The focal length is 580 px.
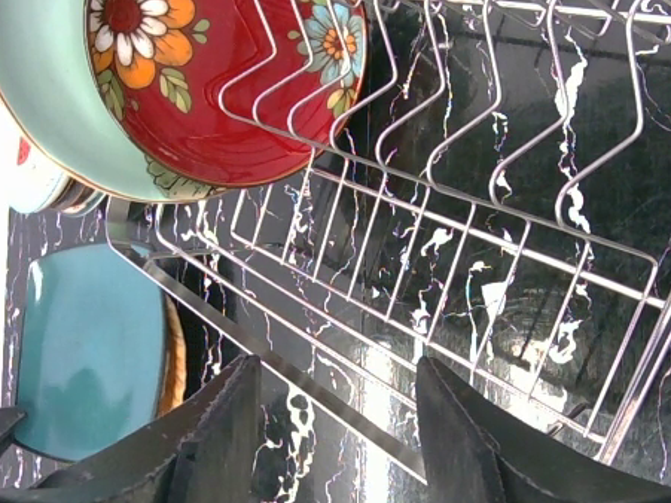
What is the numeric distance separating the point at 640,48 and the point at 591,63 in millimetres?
22

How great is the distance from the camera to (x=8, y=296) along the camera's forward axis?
74.6cm

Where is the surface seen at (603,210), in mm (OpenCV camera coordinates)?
(127, -19, 276)

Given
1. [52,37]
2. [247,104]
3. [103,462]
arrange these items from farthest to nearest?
[247,104]
[52,37]
[103,462]

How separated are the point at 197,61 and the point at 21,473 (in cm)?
59.3

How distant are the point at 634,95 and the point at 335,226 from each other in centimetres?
18.9

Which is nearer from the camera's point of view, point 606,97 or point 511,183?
point 606,97

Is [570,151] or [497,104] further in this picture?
[497,104]

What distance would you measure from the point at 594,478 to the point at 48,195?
22.10 inches

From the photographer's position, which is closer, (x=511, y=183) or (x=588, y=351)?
(x=588, y=351)

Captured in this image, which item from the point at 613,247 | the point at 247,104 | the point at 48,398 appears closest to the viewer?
the point at 613,247

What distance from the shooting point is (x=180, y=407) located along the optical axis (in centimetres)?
10.5

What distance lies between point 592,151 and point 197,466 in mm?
258

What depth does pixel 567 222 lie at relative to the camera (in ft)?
0.937

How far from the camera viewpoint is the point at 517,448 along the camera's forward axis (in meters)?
0.083

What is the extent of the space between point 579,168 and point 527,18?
88mm

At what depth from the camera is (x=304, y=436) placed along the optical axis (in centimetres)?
38.8

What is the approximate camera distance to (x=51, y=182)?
1.799ft

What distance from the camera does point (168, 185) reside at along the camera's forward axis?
0.349 metres

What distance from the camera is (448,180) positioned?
1.093 feet

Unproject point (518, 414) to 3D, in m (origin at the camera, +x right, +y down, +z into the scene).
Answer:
(0.094, 0.084, 0.292)

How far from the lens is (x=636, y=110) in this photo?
0.887 ft

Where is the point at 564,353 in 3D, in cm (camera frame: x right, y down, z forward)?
(11.2, 5.0, 28.0)
